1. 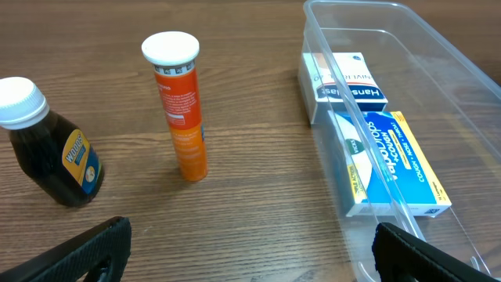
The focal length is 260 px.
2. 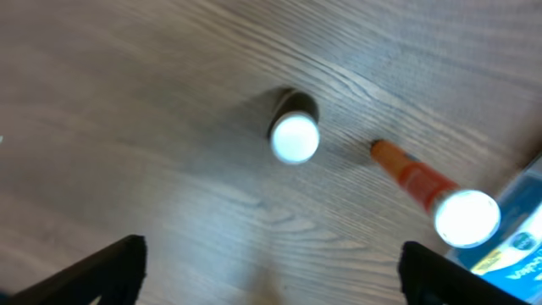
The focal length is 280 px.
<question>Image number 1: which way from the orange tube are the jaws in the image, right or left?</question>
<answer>Right</answer>
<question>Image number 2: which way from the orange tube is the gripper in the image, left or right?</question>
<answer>Left</answer>
